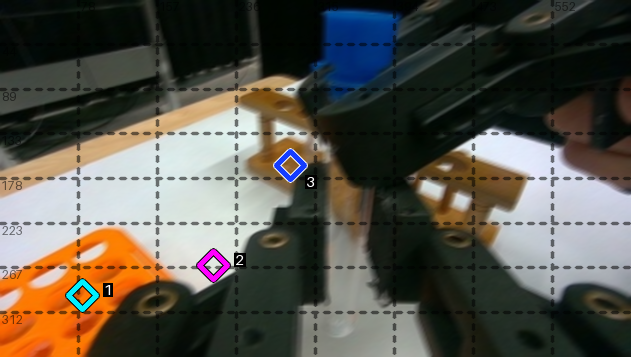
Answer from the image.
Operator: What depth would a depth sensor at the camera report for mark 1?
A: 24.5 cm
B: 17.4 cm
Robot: B
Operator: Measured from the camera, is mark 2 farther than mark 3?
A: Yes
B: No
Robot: B
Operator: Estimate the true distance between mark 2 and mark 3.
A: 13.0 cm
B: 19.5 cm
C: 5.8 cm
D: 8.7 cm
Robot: A
